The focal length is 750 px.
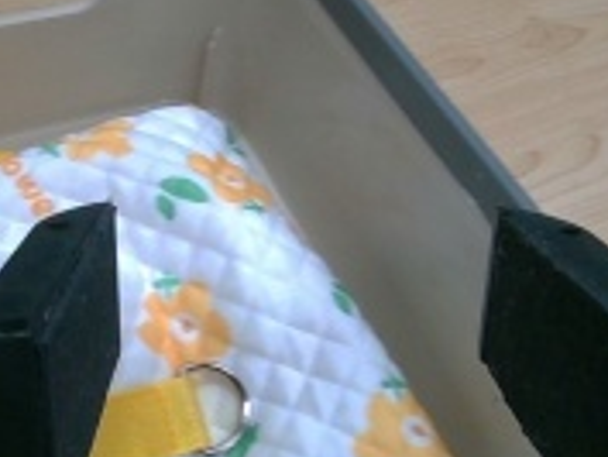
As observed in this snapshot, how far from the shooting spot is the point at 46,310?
0.243 ft

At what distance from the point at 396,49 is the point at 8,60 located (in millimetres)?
128

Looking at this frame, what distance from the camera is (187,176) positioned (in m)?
0.22

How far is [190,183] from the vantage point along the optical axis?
0.21 m

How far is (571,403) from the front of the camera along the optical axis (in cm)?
8.6

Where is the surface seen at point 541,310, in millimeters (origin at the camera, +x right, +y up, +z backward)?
(28, -10, -92)

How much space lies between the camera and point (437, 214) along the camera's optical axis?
20.4 cm

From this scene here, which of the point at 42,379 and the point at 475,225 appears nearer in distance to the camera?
the point at 42,379

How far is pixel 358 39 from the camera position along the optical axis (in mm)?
213

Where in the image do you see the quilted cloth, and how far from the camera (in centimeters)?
[259,376], 20.6 centimeters

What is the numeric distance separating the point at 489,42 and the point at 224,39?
0.501 ft

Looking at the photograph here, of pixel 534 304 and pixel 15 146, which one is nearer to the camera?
pixel 534 304

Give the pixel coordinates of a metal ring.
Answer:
(218, 410)

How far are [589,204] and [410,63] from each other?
144 millimetres

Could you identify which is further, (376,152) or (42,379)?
(376,152)

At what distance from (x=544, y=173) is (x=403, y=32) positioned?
0.10m

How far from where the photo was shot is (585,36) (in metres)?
0.38

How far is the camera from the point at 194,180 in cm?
21.6

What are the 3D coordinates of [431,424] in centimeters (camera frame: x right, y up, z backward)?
(3.4, -5.3, -20.5)
